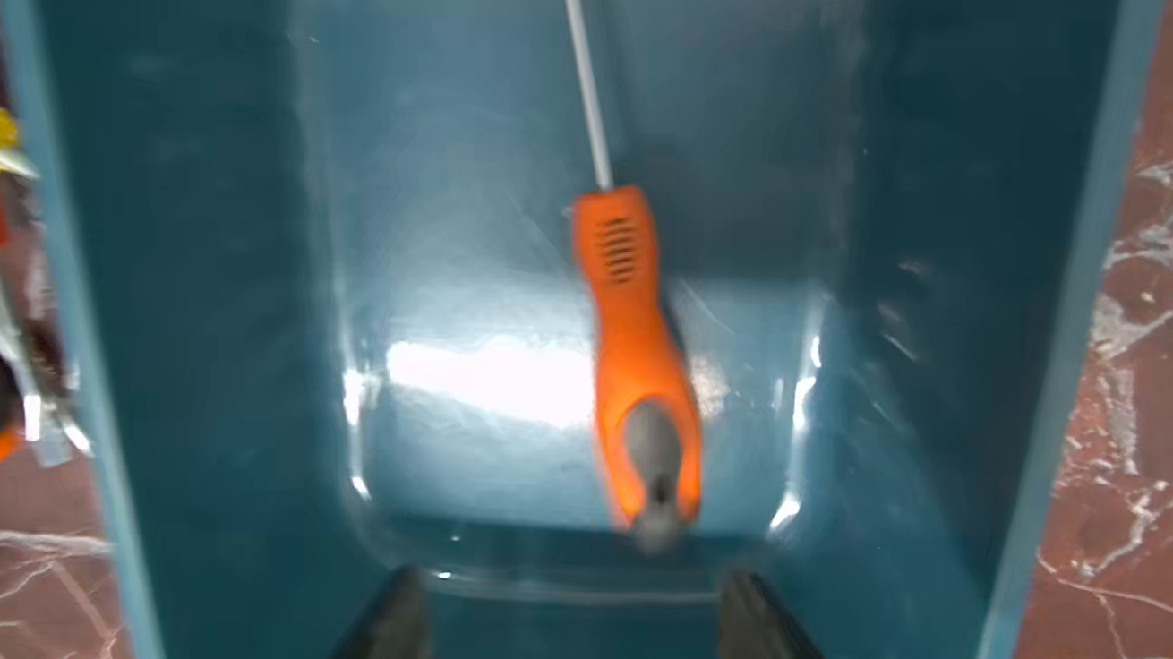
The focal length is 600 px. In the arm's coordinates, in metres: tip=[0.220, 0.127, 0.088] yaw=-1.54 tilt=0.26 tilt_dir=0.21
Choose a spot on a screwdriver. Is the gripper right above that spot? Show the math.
Screwdriver: pixel (646, 409)
Spot straight below the gripper: (589, 431)
Error right in the picture: about 0.013 m
Error up in the picture: about 0.009 m
Picture right, in the arm's axes = (cos(yaw), sin(yaw)) = (cos(-1.54), sin(-1.54)) = (0.031, -1.000)
Picture up, in the arm's axes = (-sin(yaw), cos(yaw)) = (1.000, 0.031)
Move = error right * picture right + error up * picture up = 0.013 * (0.031, -1.000) + 0.009 * (1.000, 0.031) = (0.009, -0.013) m
Goal = tip + move = (0.220, 0.127) + (0.009, -0.013) = (0.229, 0.114) m
Length of the move = sqrt(0.009^2 + (-0.013)^2) = 0.016 m
Lined up (within 0.02 m)? 0.016 < 0.02, so yes
